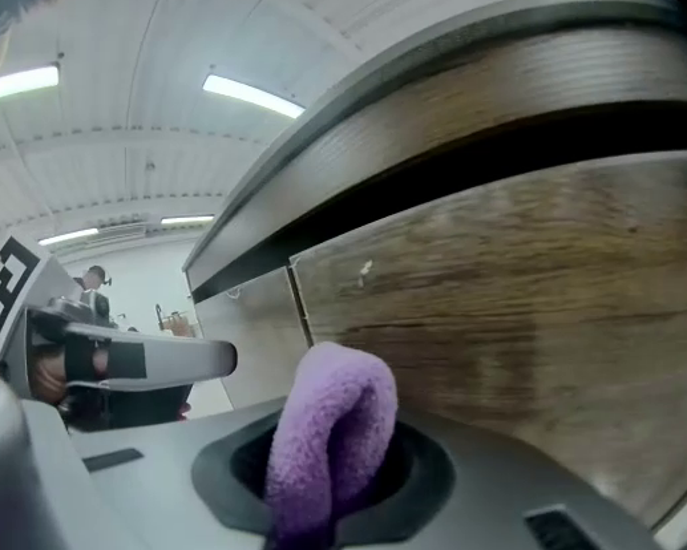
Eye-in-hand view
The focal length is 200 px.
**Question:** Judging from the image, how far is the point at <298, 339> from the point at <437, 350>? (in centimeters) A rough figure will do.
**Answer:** 13 cm

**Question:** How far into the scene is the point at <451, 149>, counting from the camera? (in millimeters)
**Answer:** 86 mm

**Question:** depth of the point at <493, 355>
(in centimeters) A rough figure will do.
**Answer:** 9 cm

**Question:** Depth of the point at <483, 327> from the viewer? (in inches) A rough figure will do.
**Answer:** 4 in

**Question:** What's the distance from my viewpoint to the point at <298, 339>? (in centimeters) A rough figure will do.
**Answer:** 18 cm

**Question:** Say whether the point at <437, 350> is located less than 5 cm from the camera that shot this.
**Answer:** nope

